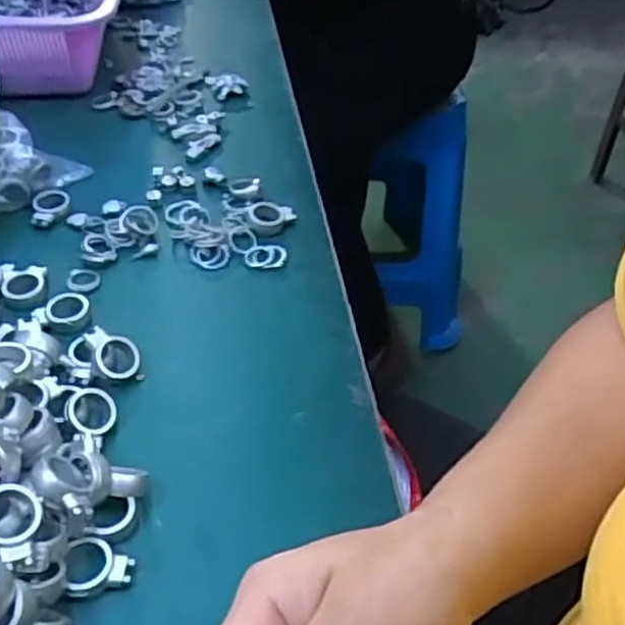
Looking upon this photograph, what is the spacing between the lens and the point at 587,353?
34.9cm

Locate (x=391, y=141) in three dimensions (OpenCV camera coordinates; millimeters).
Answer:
(113, -248, 1071)

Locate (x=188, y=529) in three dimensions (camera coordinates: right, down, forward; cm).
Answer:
(-6.0, 10.5, 36.1)

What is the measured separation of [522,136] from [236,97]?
125.9 centimetres

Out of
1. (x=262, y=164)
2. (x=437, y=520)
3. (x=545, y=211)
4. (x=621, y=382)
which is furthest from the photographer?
(x=545, y=211)

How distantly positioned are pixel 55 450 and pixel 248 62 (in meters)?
0.42

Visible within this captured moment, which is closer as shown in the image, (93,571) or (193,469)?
(93,571)

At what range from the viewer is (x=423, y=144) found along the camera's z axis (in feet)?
3.67

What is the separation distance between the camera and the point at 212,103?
62.4cm

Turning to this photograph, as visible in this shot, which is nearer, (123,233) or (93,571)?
(93,571)

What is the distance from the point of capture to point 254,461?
0.39 meters

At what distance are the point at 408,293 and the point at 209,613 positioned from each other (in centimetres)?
98.1

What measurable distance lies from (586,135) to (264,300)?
4.790 feet

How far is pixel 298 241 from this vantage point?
0.51 metres

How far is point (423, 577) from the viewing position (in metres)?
0.25

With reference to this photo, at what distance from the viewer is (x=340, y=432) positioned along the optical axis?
402mm

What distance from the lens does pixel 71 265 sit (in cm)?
48.2

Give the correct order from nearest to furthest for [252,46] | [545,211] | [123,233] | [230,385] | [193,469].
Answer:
[193,469], [230,385], [123,233], [252,46], [545,211]

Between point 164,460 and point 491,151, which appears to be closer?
point 164,460

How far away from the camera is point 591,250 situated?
1.56 metres

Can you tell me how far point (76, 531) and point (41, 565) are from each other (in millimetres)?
33

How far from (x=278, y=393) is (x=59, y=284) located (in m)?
0.16

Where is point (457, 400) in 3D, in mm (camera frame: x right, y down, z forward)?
(269, 163, 1388)
